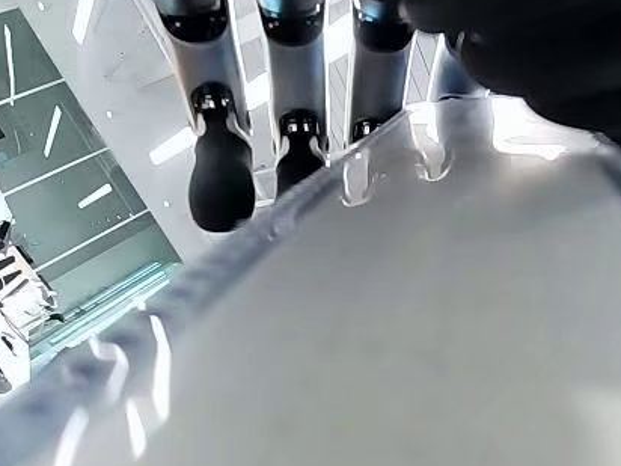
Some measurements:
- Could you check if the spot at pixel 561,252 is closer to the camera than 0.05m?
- no
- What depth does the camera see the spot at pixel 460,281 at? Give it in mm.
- The depth is 82mm.
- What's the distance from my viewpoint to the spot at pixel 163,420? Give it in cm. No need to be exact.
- 8cm or so.
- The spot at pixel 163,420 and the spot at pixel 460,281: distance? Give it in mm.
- I'd say 56mm.
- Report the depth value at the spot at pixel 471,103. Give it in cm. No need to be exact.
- Around 10cm.
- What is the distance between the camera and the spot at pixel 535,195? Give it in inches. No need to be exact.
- It's roughly 3in from the lens.
